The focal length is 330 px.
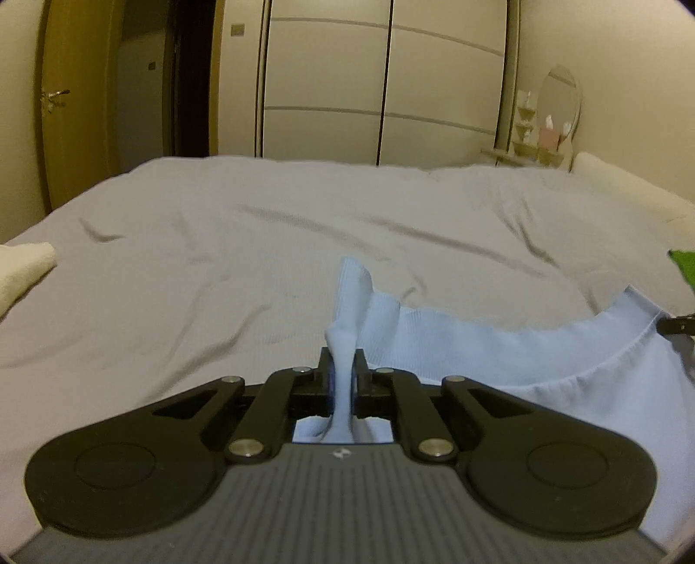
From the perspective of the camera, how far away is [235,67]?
4.734 ft

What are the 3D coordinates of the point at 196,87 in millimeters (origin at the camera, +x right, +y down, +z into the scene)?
(-1143, -1489, 1906)

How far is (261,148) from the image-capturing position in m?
1.756

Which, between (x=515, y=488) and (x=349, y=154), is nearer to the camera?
(x=515, y=488)

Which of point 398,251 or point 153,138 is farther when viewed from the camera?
point 153,138

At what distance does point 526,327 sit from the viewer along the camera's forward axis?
15.11 inches

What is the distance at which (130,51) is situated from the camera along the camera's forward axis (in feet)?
5.111

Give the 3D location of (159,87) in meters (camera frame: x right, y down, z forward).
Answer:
(-1.401, -1.470, 1.767)

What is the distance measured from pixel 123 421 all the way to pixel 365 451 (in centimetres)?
5.8

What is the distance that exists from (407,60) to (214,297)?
1885 millimetres

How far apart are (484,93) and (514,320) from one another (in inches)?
76.79

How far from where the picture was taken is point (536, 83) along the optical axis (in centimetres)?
148.5

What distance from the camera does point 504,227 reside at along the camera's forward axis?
66.6cm

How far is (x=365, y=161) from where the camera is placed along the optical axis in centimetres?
188.0

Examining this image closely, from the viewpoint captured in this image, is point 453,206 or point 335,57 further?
point 335,57

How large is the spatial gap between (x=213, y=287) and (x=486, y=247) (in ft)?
1.530

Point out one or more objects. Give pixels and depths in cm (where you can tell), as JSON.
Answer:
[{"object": "wrinkled white cover", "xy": [261, 243], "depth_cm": 48.2}, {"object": "light blue shirt", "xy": [543, 365]}, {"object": "wardrobe", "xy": [382, 83], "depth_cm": 164.4}, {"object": "door", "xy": [74, 104]}, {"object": "cream towel", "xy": [22, 269]}, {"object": "mirror shelf", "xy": [552, 117]}]

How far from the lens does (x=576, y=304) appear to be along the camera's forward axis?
0.435 meters
